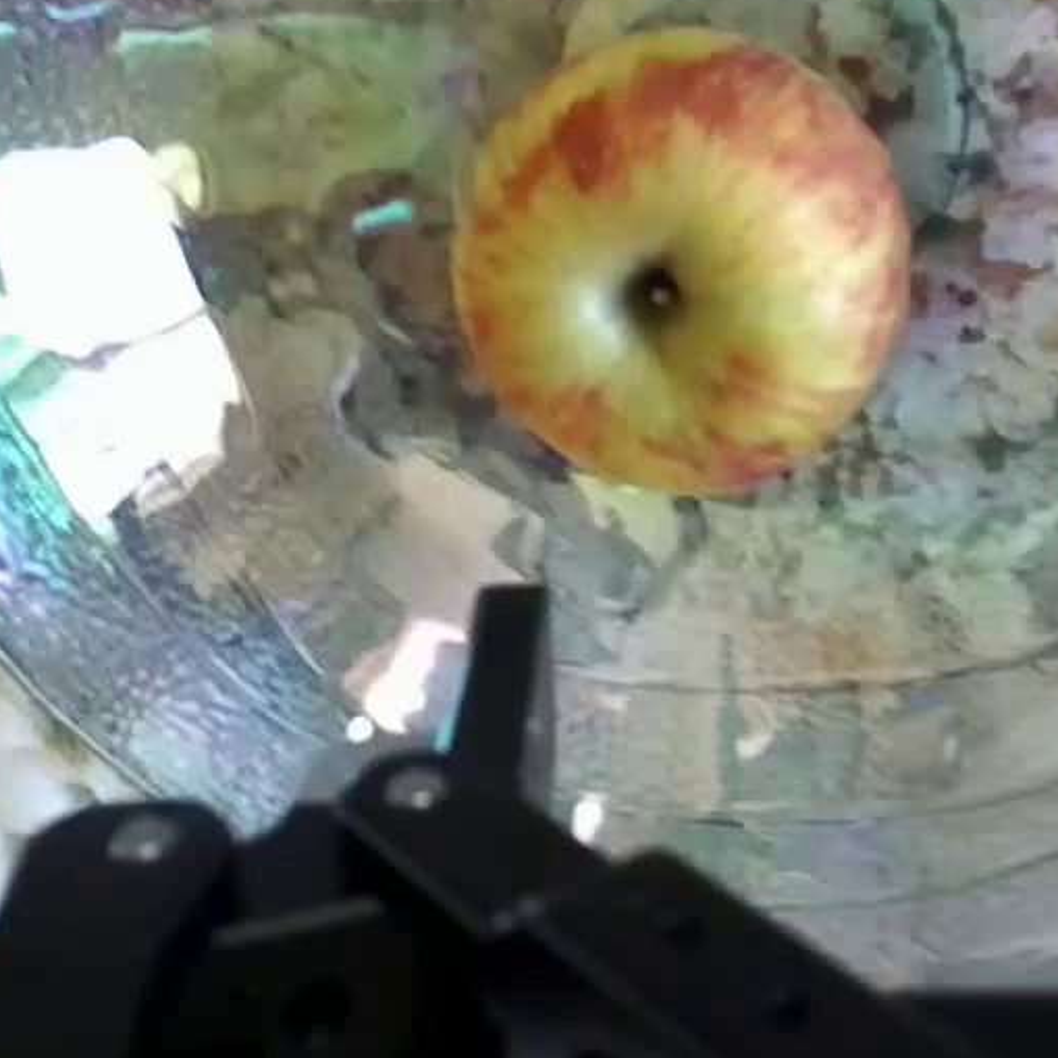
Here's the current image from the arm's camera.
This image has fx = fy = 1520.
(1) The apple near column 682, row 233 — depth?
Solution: 25.1 cm
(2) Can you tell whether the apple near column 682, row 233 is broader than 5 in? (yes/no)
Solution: No
